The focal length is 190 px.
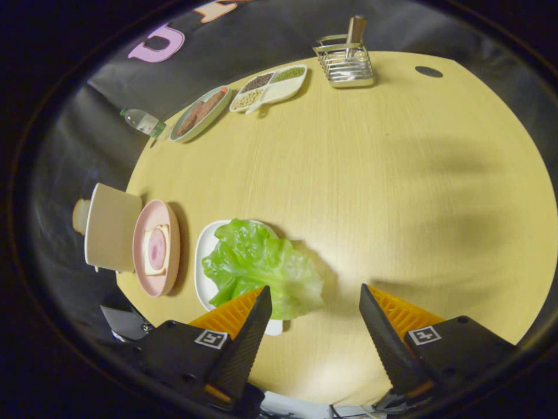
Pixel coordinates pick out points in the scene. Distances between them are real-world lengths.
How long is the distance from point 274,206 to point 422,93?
0.317m

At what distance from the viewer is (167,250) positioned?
303 mm

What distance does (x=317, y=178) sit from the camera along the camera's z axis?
0.223 m

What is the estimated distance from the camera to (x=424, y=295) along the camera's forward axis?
0.131 m

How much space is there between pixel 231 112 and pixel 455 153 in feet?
1.397

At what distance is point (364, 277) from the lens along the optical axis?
0.549ft

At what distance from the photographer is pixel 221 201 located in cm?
28.6

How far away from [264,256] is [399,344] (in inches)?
5.91

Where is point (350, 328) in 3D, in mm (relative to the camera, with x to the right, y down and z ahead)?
(69, 148, 157)

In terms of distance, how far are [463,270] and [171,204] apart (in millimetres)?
490

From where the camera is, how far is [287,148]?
0.849ft

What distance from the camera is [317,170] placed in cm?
22.7

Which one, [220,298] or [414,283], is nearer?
[414,283]

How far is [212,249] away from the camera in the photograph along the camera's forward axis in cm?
25.5

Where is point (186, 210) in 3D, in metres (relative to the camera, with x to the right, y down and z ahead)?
(-0.172, 0.000, 0.325)

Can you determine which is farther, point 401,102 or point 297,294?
point 401,102

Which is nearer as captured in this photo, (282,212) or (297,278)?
(297,278)
